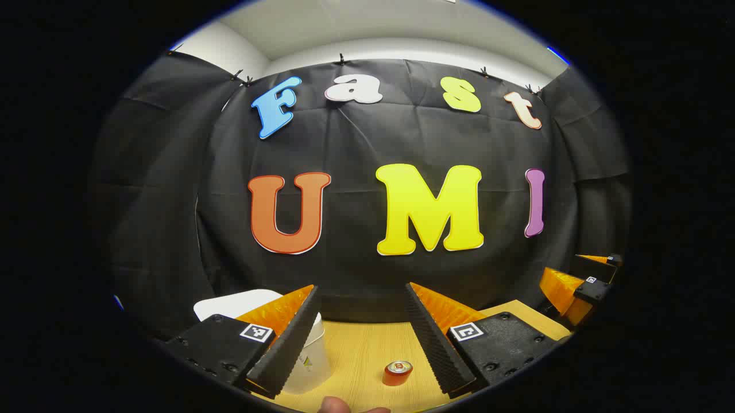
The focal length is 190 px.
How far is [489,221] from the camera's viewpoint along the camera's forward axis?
49.6cm

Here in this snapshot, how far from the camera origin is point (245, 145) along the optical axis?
573 millimetres

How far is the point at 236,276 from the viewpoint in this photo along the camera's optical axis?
1.738 ft

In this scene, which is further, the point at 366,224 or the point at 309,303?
the point at 366,224

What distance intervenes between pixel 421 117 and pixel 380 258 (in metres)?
0.56

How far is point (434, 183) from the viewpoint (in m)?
0.52

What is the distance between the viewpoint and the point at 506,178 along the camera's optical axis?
1.664ft

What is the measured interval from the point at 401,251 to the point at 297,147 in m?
0.53

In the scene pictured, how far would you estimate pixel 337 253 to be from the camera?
537 millimetres

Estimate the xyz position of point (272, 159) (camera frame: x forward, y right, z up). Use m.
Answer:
(0.580, -0.339, 0.215)

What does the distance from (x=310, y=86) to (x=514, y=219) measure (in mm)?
1008

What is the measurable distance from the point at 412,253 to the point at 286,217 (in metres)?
0.41

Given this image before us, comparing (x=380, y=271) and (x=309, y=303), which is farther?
(x=380, y=271)

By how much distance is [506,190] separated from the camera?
1.655 feet

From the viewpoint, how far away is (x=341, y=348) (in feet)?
1.36

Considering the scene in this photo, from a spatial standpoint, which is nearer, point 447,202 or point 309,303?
point 309,303

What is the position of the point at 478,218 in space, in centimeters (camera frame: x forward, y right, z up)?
(49.9, 35.4, -2.4)

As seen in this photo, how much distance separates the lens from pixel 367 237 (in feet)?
1.74

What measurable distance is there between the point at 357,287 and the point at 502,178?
649 mm

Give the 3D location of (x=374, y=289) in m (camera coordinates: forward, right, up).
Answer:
(0.526, 0.026, -0.277)

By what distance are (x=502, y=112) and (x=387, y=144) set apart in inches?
23.29
